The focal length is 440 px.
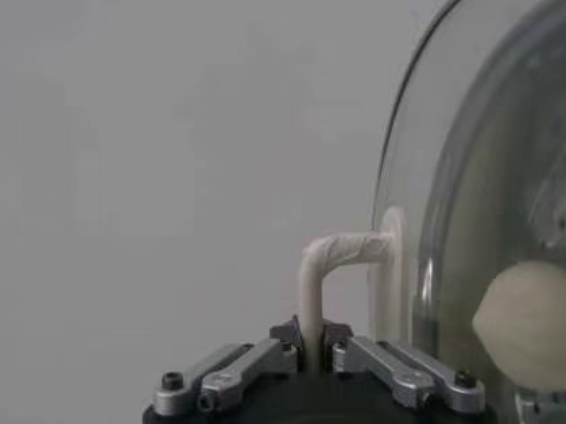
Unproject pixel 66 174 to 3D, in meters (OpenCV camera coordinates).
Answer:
(-0.223, -0.039, 0.456)

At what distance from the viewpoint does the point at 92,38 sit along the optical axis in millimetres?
451

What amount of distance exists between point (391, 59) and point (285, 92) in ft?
0.386

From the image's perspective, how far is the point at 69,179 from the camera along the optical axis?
1.496ft

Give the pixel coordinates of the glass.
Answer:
[483, 152]

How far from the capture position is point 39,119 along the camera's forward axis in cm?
45.2

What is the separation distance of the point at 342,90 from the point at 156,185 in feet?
0.719

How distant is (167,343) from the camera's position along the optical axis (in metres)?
0.466

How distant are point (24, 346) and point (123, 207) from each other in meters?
0.182

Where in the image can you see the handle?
[324, 263]

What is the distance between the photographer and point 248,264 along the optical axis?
0.474 metres

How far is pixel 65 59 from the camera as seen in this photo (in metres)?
0.450

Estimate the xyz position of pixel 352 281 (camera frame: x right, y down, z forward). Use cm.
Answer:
(7.7, 7.8, 49.0)

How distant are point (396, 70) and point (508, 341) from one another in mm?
311

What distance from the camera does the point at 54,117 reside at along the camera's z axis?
0.452 meters

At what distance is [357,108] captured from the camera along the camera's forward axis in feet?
1.566
